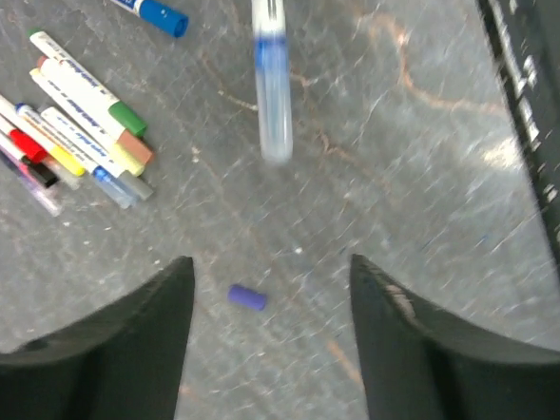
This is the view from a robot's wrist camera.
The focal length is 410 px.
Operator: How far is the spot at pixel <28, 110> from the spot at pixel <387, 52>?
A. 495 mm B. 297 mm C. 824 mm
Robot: B
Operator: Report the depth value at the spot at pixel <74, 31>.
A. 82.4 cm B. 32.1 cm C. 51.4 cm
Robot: B
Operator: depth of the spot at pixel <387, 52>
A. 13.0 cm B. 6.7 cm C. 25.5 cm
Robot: C
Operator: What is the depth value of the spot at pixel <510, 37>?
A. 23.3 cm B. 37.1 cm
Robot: A
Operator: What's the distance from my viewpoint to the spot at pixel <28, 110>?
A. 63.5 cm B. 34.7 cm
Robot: B
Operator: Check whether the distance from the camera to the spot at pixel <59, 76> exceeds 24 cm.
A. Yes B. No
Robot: A
